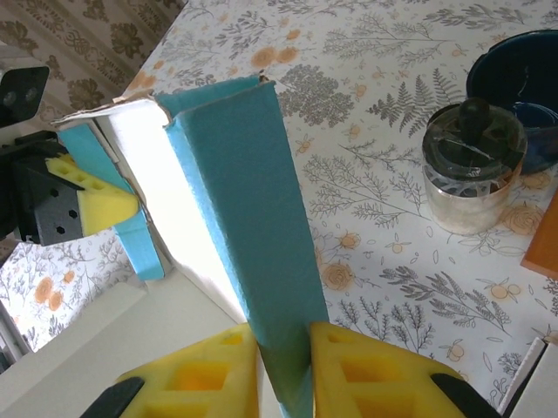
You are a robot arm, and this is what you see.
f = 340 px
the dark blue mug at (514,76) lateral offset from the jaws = Right: 20 cm.
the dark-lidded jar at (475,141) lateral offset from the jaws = Right: 13 cm.
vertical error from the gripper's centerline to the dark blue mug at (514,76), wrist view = Up: 5 cm.
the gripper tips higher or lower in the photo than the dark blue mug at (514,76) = Lower.
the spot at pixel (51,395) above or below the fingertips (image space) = Below.
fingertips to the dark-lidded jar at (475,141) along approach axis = 15 cm.
